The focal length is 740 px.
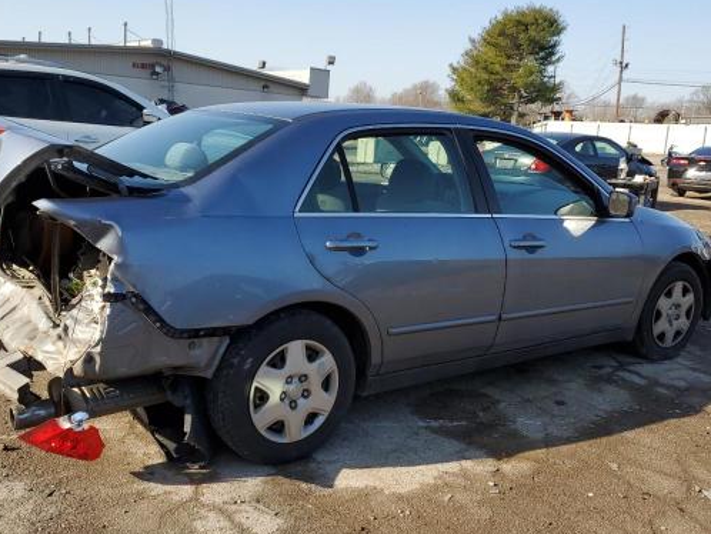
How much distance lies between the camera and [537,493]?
133 inches

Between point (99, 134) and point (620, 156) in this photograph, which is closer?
point (99, 134)

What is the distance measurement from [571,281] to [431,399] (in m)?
1.08

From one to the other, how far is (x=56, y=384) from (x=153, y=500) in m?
0.62

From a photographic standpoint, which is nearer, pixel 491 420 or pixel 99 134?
pixel 491 420

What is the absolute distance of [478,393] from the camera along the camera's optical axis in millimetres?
4522

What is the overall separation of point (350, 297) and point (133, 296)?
1.02 metres

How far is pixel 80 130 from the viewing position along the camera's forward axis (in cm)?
834

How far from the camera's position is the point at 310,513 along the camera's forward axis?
3.03m

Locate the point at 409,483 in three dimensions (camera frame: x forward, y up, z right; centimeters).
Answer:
(336, -98, 24)

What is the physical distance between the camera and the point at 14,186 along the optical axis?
9.77 ft

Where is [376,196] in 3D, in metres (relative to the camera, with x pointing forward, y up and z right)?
(3.69, 0.35, 0.10)

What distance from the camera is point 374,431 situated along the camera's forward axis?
12.7 feet

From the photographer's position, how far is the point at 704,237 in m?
5.65

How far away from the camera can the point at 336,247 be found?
11.0ft

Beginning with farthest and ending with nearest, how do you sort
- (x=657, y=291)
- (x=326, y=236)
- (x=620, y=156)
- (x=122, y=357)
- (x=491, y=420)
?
(x=620, y=156) > (x=657, y=291) > (x=491, y=420) > (x=326, y=236) > (x=122, y=357)

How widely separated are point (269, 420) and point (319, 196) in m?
1.04

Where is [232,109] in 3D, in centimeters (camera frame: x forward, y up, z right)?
(405, 86, -67)

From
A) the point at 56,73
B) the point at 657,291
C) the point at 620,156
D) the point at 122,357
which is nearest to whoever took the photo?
the point at 122,357

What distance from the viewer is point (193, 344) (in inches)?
118

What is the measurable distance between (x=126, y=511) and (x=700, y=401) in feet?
11.5

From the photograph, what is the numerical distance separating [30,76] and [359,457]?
262 inches

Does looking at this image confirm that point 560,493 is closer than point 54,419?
No
